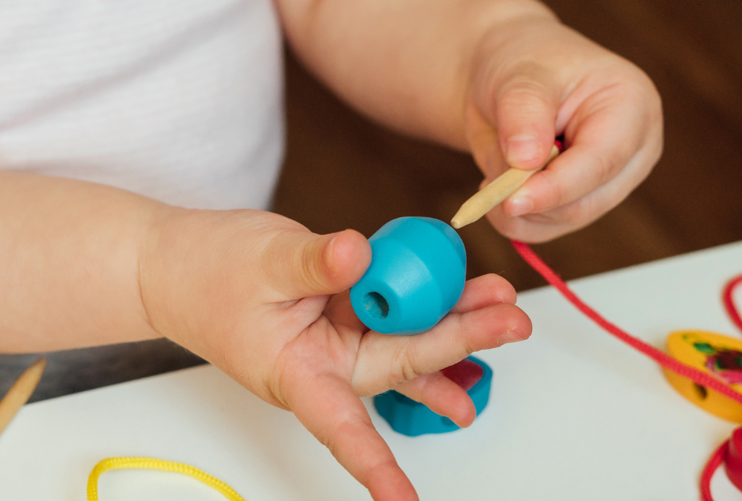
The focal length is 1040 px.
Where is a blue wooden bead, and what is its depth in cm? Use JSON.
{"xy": [409, 277], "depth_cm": 21.8}
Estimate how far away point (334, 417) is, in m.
0.214
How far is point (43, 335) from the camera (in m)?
0.268
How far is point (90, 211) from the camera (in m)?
0.261
